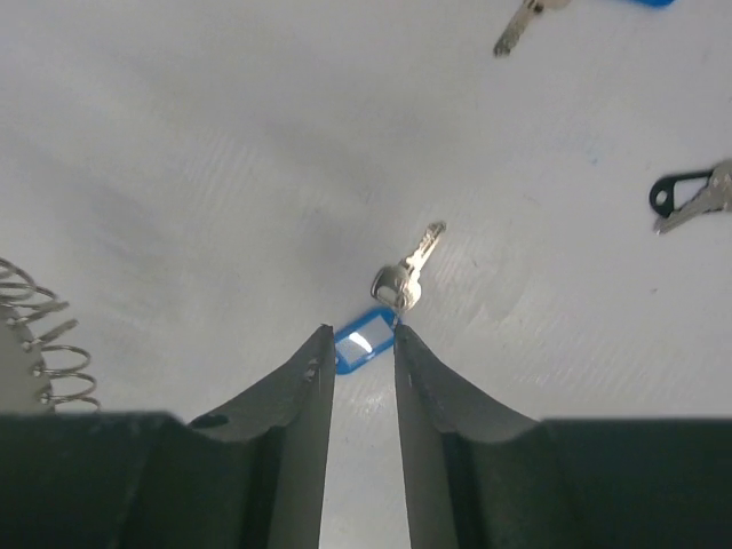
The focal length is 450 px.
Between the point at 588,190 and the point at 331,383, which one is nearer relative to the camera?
the point at 331,383

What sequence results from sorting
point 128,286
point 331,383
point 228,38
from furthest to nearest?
point 128,286
point 228,38
point 331,383

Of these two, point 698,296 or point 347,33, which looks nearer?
point 347,33

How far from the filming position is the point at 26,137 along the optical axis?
22.0 centimetres

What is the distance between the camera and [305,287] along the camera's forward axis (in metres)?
0.235

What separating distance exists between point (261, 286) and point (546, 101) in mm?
172

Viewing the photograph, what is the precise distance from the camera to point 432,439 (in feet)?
0.214

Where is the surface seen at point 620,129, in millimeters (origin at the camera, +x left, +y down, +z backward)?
(-127, -76, -222)

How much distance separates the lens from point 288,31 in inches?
8.36

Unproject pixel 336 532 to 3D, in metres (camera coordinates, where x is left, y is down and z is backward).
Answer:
(0.018, 0.150, -0.264)

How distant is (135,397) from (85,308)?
5.5 cm

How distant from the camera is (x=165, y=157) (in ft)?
0.729

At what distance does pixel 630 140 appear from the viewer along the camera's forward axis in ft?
0.732

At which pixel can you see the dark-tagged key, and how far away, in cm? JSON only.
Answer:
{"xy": [690, 197], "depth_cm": 22.7}

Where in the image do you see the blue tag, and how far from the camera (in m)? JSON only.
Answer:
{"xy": [364, 341], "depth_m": 0.241}

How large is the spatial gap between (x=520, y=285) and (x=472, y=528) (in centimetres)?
19.7

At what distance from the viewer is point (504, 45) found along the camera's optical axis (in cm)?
21.4

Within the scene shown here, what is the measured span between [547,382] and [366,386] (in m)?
0.100

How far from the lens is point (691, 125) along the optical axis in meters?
0.222
